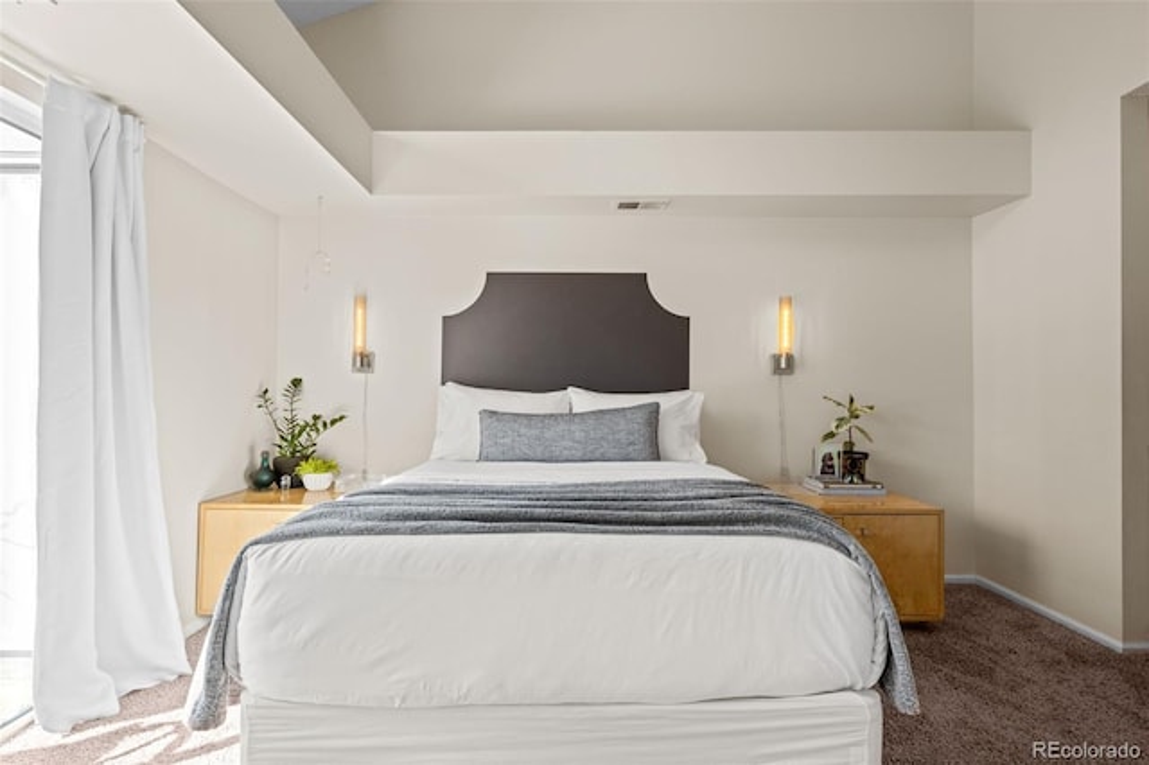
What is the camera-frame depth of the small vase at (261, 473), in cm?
388.3
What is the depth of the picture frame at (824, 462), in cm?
402.3
